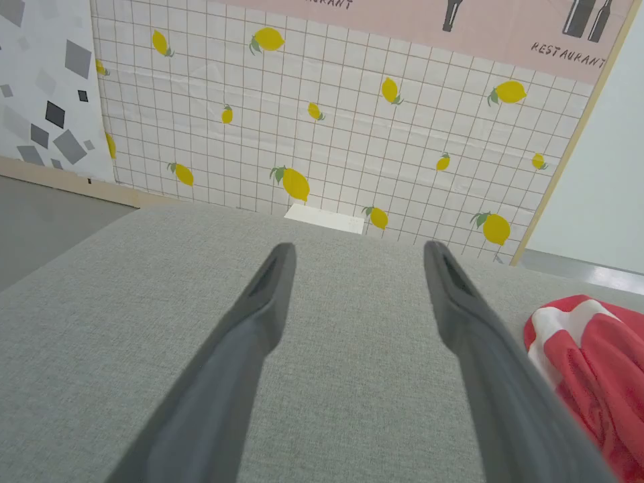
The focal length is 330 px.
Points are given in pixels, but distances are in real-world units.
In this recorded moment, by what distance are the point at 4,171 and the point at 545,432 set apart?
1.580 meters

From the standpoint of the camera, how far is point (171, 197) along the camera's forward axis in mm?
1045

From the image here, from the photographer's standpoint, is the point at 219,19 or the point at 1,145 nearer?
the point at 219,19

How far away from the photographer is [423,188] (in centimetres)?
88.9

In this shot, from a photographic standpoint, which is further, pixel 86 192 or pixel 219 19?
pixel 86 192

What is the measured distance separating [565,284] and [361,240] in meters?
0.275

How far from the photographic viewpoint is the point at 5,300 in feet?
0.928

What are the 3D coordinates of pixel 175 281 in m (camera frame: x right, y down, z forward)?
(-0.138, 0.037, 0.320)

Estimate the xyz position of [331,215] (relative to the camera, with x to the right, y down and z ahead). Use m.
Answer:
(0.024, -0.077, 0.961)

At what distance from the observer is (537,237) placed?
1072mm

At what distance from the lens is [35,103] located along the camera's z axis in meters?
0.972

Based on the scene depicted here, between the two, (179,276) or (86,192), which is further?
(86,192)

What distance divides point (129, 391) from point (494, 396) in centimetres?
23.2

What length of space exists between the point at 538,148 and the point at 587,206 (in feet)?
1.287

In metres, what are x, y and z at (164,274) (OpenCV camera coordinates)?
(-0.152, 0.031, 0.328)

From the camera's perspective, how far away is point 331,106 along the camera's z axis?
0.830 m

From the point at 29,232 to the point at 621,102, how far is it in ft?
5.556

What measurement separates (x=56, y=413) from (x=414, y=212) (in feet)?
2.818

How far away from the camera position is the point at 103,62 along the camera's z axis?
2.869 ft

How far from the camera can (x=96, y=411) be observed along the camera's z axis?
211mm

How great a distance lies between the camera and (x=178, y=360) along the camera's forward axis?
0.246 m

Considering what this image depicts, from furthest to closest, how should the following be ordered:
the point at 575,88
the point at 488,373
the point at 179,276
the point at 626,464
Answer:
the point at 575,88 > the point at 179,276 > the point at 626,464 > the point at 488,373

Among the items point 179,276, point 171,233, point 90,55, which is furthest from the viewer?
point 90,55
